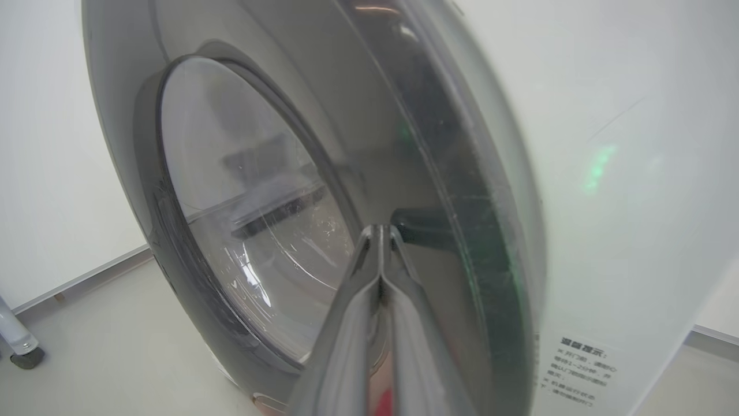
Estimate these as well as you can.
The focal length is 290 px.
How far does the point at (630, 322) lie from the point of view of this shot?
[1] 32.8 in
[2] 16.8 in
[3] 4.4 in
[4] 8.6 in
3
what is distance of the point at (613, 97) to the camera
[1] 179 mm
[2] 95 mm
2
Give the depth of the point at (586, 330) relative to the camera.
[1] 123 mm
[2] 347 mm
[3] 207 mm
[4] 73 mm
1
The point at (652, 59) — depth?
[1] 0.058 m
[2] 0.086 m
2
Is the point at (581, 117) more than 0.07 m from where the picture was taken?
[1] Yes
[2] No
1
